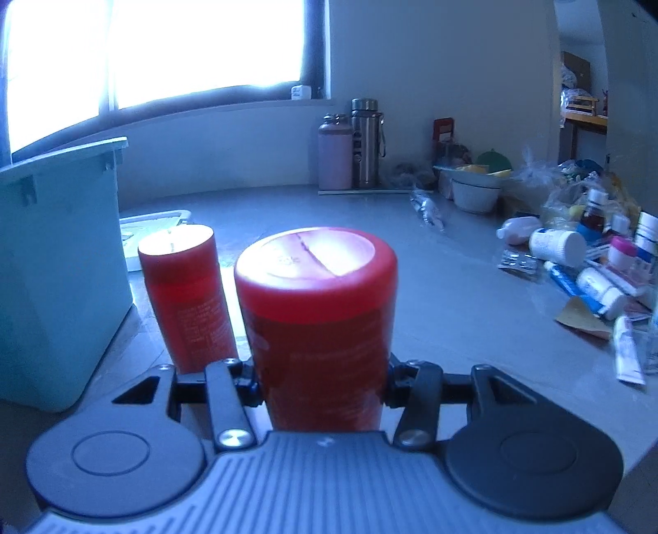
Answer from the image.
[request] Locate a bowl and estimate the distance from the camera (centimetres).
[reply] (475, 193), 55.6 cm
[request] Find the wide red jar. Give the pixel, then the depth in centimetres.
[reply] (319, 325), 6.6 cm
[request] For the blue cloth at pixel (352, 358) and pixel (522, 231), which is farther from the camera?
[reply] Blue cloth not found.
